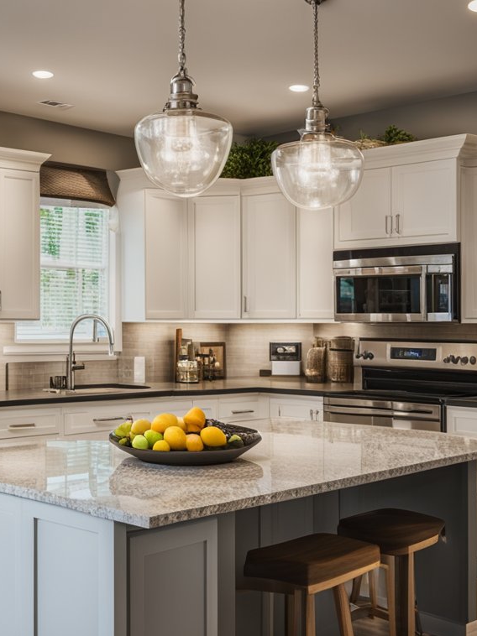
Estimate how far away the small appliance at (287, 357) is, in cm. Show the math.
Opposite edges: (285, 342), (285, 376)
Real span ≈ 25.9 cm
Span in the image = 376 - 342 = 34 px
Focal length ≈ 840 px
Depth = focal length × real span / span in the image = 840 × 25.9 / 34 = 639.9 cm
